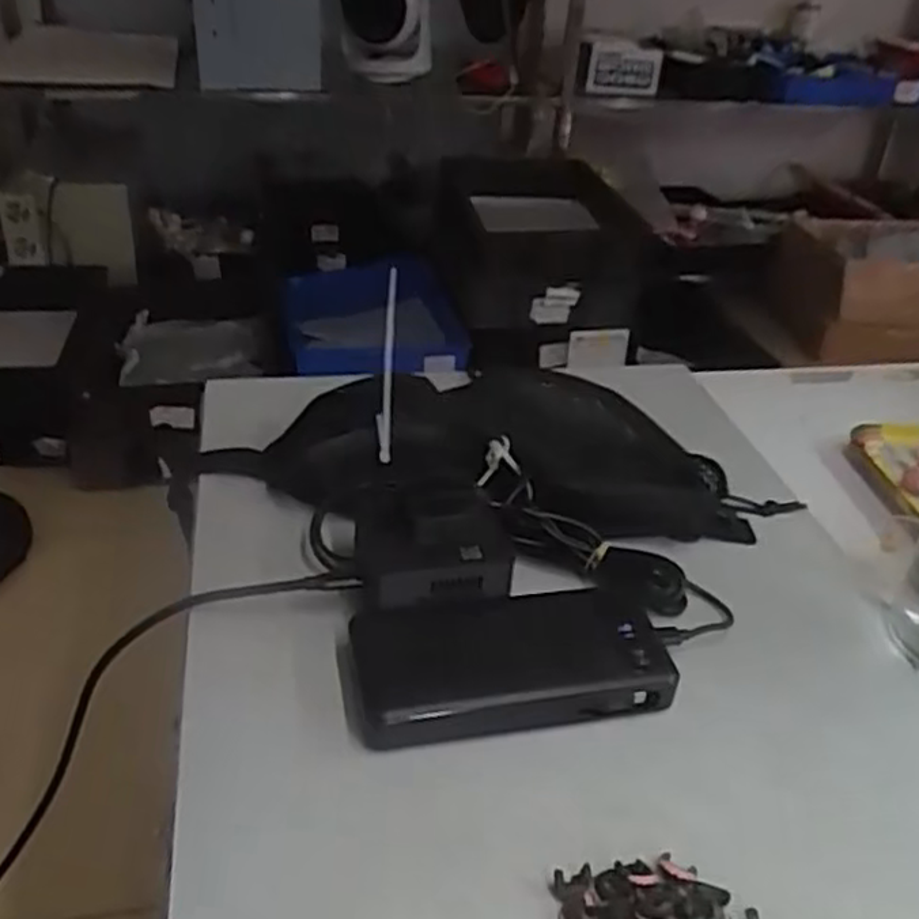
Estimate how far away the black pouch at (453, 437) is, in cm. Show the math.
Endpoints: (162, 453), (805, 505)
Physical size: about 43.6 cm
Size in pixels = sqrt((805 - 162)^2 + (505 - 453)^2) = 645 px
Focal length: about 890 px
Distance = focal length * physical size / size in pixels = 890 * 43.6 / 645 = 60.2 cm
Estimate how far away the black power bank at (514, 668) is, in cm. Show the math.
Endpoints: (349, 681), (667, 648)
Physical size: about 16.3 cm
Size in pixels = sqrt((667 - 349)^2 + (681 - 648)^2) = 320 px
Distance = focal length * physical size / size in pixels = 890 * 16.3 / 320 = 45.3 cm
